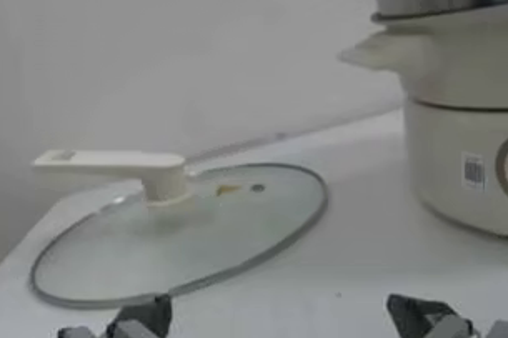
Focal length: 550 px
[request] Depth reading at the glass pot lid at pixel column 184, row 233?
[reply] About 0.495 metres.
